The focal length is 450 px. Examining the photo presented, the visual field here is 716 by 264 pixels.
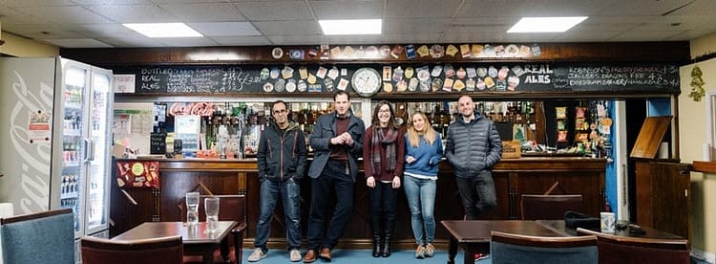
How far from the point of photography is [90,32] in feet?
15.6

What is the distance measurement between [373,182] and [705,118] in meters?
3.67

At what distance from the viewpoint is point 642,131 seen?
5.59 m

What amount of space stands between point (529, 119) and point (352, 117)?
4026mm

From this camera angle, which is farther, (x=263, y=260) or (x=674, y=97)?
(x=674, y=97)

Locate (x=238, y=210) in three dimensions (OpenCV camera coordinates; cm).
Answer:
(-86, 56, 322)

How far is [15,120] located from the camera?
167 inches

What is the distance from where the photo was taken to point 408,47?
5324 mm

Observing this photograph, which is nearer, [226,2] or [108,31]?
[226,2]

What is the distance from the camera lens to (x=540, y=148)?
7230 millimetres

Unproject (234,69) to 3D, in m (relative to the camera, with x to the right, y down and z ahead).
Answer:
(-1.52, -0.77, 5.53)

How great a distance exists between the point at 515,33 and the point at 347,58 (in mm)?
1896

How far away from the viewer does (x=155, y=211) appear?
505 cm

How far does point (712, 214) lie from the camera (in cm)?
464

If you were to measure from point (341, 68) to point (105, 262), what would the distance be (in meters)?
3.92

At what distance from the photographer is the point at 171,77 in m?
5.57

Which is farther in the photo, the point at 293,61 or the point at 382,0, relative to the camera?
the point at 293,61

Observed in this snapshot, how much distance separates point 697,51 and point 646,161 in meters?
1.33

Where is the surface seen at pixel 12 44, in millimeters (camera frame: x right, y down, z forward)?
(-3738, -946, 4883)

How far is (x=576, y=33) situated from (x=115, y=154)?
5.34 metres

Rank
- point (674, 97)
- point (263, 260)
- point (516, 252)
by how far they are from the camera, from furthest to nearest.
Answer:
point (674, 97) → point (263, 260) → point (516, 252)

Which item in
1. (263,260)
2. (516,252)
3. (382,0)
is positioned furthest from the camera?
(263,260)

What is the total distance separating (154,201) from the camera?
504 centimetres
